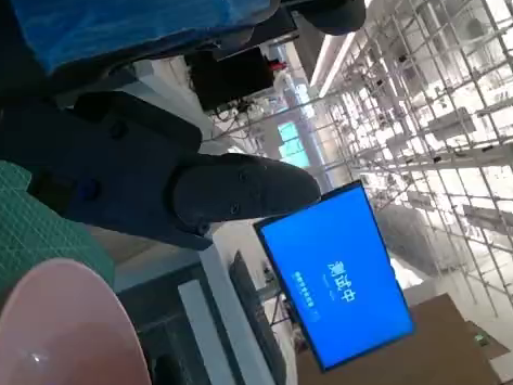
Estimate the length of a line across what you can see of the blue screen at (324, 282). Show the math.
Physical size ~ 34.0 cm
Opposite edges: (289, 297), (387, 256)
Size in the image = sqrt((387 - 289)**2 + (297 - 256)**2) = 106 px
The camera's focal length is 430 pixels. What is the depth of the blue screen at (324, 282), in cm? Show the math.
Distance = focal length * physical size / size in the image = 430 * 34.0 / 106 = 137.9 cm
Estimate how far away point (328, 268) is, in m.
1.341
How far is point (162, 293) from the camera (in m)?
1.102
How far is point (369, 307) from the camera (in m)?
1.374
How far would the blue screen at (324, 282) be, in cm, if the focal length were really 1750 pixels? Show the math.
Distance = focal length * physical size / size in the image = 1750 * 34.0 / 106 = 561.3 cm
